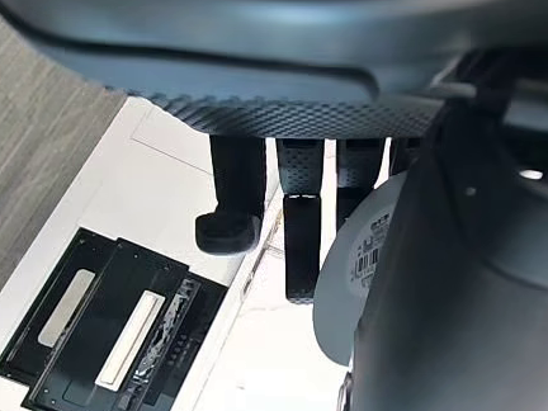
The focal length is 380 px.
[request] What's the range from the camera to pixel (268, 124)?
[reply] 9.8 cm
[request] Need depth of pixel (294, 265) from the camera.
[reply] 15.8 cm
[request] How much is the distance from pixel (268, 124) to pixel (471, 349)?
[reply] 7.0 cm
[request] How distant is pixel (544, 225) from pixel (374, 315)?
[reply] 3.0 cm
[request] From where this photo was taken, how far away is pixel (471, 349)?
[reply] 4.6 cm
